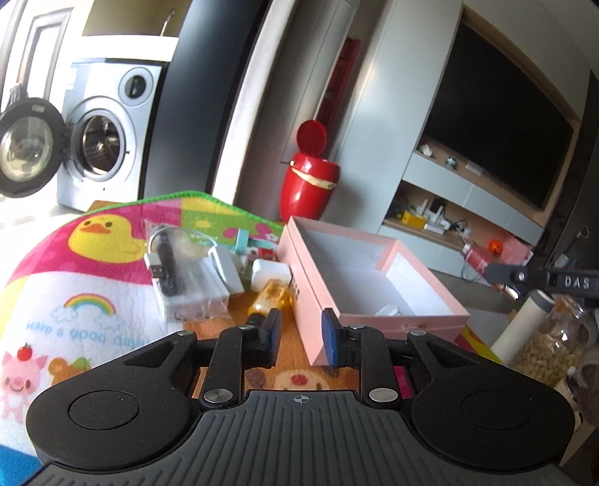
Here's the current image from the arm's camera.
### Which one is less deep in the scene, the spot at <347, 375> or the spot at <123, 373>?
The spot at <123, 373>

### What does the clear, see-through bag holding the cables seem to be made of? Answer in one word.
Plastic

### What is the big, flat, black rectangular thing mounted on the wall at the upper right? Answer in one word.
Television

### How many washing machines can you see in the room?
Just one

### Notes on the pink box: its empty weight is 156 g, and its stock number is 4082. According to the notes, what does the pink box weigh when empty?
156 g

